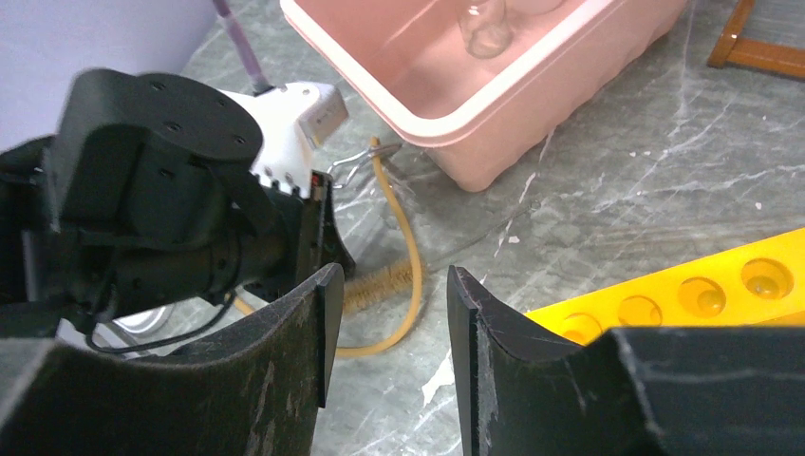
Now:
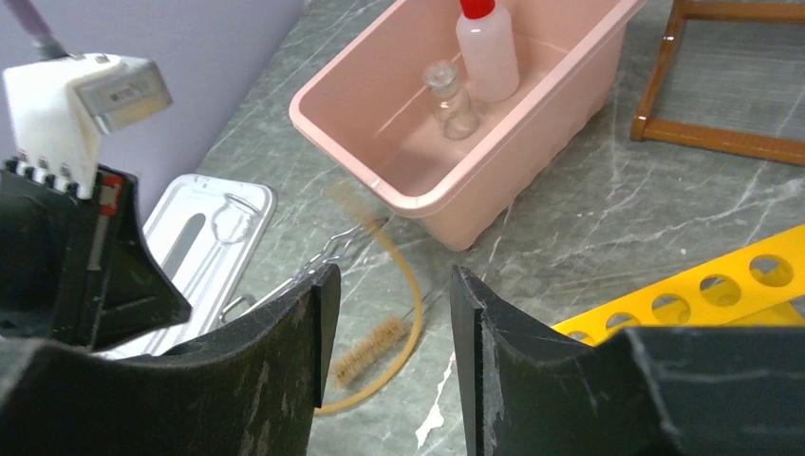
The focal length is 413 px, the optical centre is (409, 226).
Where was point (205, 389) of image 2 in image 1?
on the gripper
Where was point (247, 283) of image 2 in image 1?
hidden
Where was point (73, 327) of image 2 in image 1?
moved
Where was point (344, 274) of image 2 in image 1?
[348, 206]
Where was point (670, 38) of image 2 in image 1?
out of view
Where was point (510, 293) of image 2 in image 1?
[541, 240]
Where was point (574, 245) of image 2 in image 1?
[624, 190]
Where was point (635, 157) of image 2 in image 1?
[710, 87]
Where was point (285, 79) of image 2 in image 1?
out of view
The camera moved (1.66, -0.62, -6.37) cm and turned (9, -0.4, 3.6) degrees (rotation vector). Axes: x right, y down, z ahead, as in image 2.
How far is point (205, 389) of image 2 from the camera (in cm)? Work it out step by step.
Match in image 1: it moves with the camera, so can't triangulate
Depth by eye ≈ 5.6 cm
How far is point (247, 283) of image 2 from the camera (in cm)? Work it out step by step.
Match in image 1: hidden, so can't triangulate
Depth by eye ≈ 51.5 cm
